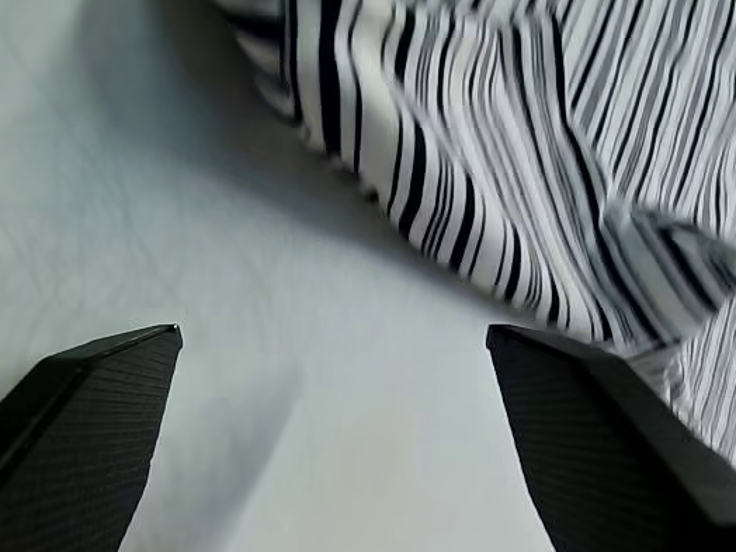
What's the camera's distance to the surface at (92, 136)?
A) 17.2 cm
B) 9.8 cm
C) 30.0 cm
B) 9.8 cm
what is the distance from camera to the surface at (412, 246) minus the distance to the surface at (79, 150)
A) 10.9 cm
B) 5.6 cm
B) 5.6 cm
which one is more distant the surface at (30, 277) or the surface at (191, 188)
A) the surface at (30, 277)
B) the surface at (191, 188)
B) the surface at (191, 188)
